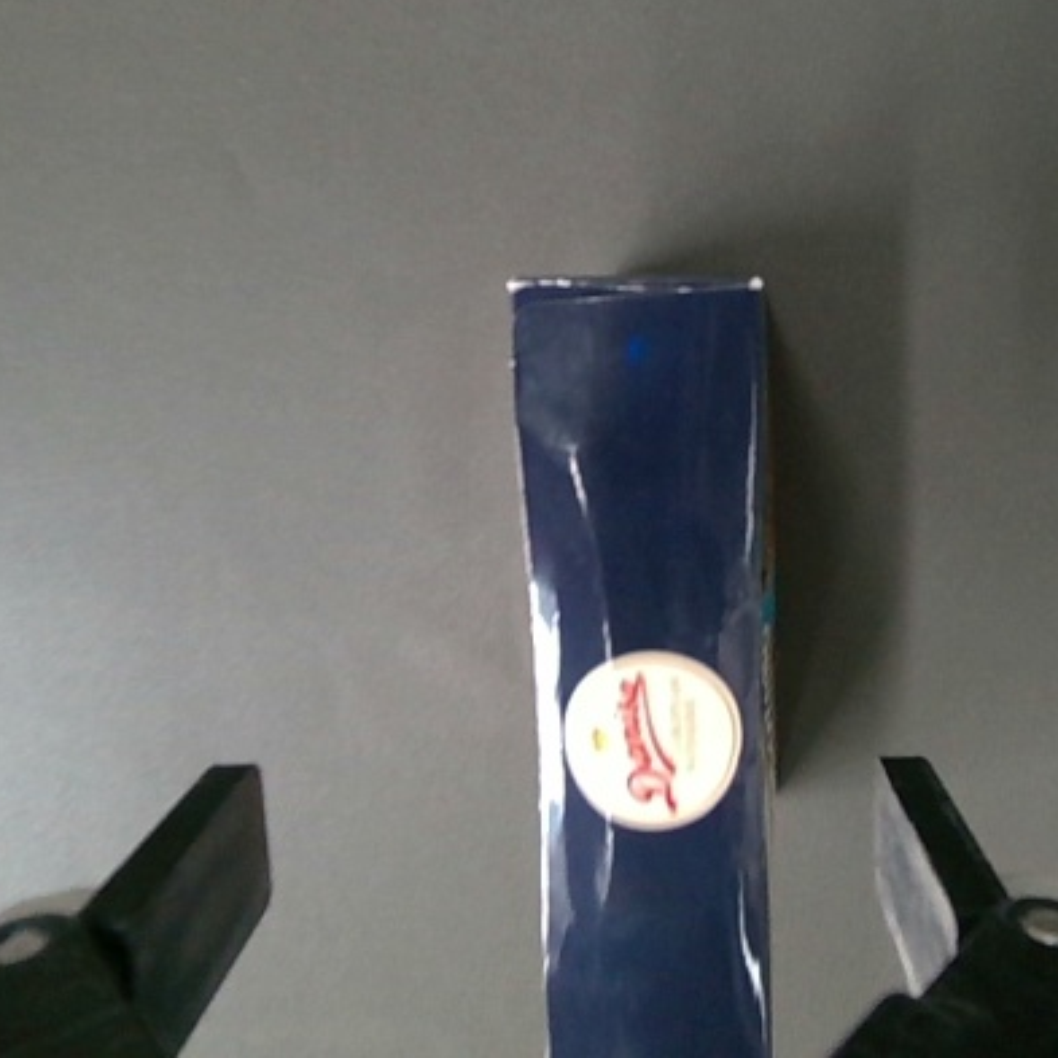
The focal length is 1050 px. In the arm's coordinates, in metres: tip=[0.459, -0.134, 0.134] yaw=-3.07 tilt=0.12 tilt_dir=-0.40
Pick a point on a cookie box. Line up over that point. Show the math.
Cookie box: pixel (647, 574)
Going straight down, the gripper lands at: (560, 760)
Offset right in the image ~ 0.014 m
Offset up in the image ~ 0.031 m
Image right, in the arm's axes = (cos(yaw), sin(yaw)) = (cos(-3.07), sin(-3.07)) = (-0.997, -0.072)
Image up, in the arm's axes = (-sin(yaw), cos(yaw)) = (0.072, -0.997)
Move = offset right * image right + offset up * image up = 0.014 * (-0.997, -0.072) + 0.031 * (0.072, -0.997) = (-0.012, -0.032) m
New position = tip + move = (0.459, -0.134) + (-0.012, -0.032) = (0.447, -0.166) m
Distance to move = sqrt((-0.012)**2 + (-0.032)**2) = 0.034 m
Already lined up (within 0.02 m)? 0.034 >= 0.02, so no
